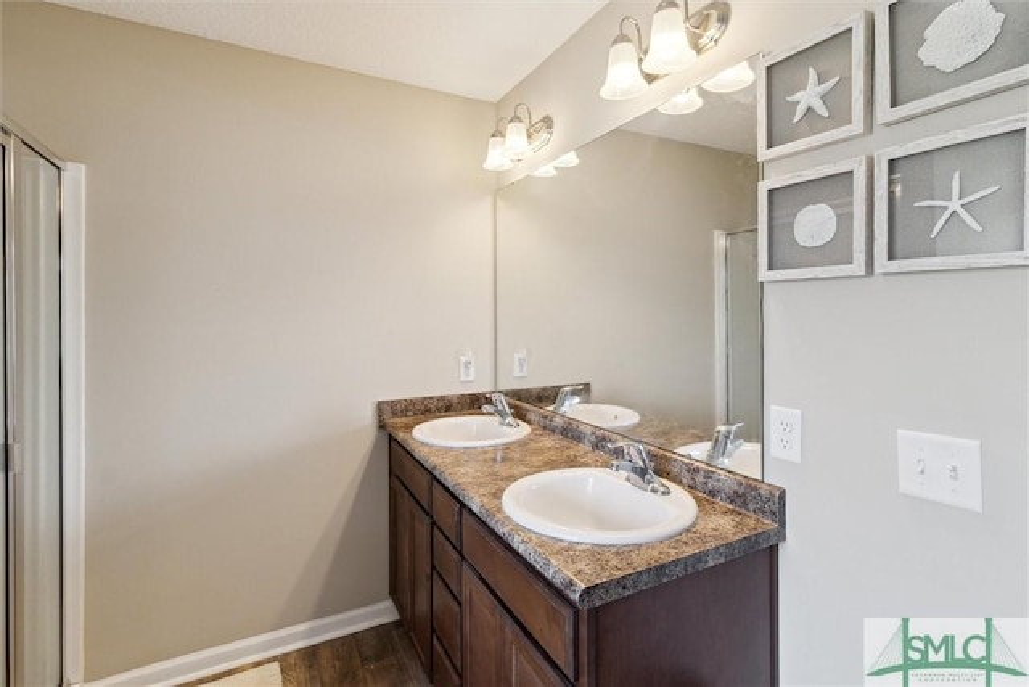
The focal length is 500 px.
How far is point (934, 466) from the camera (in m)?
0.889
